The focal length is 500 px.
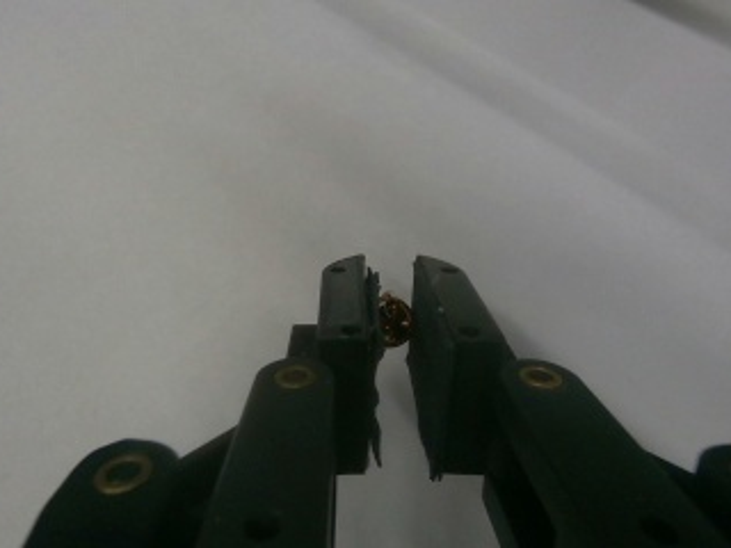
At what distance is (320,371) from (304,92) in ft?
0.41

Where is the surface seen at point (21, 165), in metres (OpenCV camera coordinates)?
(-0.117, -0.037, 0.161)

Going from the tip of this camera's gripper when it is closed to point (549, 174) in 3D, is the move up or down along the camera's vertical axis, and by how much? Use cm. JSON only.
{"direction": "up", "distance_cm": 3.7}

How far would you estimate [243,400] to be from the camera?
5.19 inches

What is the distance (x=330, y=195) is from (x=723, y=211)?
0.12 m

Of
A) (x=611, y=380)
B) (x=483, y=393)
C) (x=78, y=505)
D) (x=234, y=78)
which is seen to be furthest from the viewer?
(x=234, y=78)

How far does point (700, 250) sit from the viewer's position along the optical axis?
0.14 m

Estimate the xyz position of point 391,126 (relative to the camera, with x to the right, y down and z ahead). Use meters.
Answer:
(0.008, -0.048, 0.163)

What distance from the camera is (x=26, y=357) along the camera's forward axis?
5.39 inches

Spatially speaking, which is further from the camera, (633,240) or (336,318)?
(633,240)

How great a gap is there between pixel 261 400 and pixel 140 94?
0.15 metres

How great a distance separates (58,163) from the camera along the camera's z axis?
161 millimetres

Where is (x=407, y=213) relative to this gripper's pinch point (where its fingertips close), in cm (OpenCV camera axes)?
(1.0, -2.5, 3.9)

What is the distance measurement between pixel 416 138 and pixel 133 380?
112 millimetres

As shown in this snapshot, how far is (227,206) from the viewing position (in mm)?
154

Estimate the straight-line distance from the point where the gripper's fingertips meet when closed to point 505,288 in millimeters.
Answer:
47

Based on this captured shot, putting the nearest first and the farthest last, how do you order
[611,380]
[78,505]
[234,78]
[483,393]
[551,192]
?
[78,505], [483,393], [611,380], [551,192], [234,78]

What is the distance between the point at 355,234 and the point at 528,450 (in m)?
0.10

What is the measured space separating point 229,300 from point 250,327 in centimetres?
1.1

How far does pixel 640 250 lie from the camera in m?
0.14

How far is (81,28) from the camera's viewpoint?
18.4 centimetres

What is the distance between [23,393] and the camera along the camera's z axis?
13.3 centimetres

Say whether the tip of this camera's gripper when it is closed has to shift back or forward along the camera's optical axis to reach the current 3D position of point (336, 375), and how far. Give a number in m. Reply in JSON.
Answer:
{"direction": "back", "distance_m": 0.034}

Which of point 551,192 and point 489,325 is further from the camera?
point 551,192

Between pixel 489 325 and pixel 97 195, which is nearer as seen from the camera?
pixel 489 325

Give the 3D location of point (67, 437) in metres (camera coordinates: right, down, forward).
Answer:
(-0.080, 0.044, 0.129)

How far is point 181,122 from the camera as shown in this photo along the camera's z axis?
16.6cm
